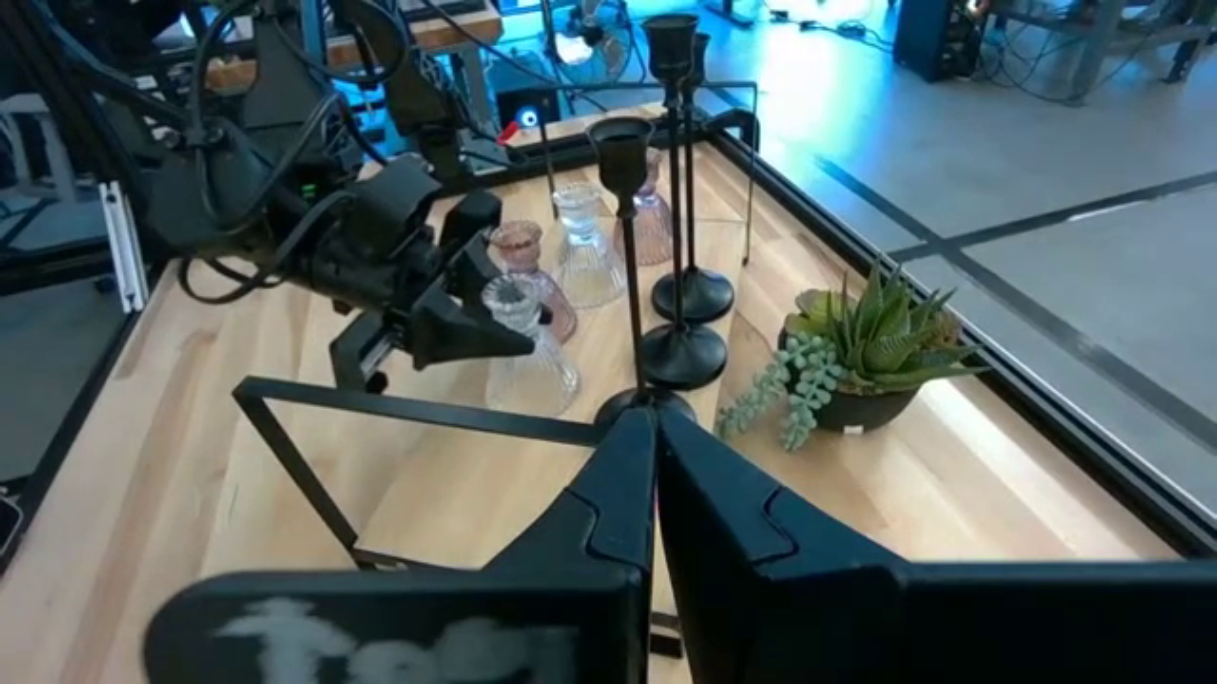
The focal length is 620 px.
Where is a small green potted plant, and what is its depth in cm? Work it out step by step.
Pixel: (868, 344)
Edge pixels: (740, 395), (955, 319)
Span in the image = sqrt((955 - 740)^2 + (395 - 319)^2) = 228 px
True span ≈ 15.2 cm
Depth = focal length * true span / span in the image = 620 * 15.2 / 228 = 41.3 cm
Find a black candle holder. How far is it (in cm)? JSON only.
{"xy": [618, 135], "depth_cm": 36.8}
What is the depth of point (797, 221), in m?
0.69
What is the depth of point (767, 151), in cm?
277.3
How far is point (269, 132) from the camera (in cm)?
41.8
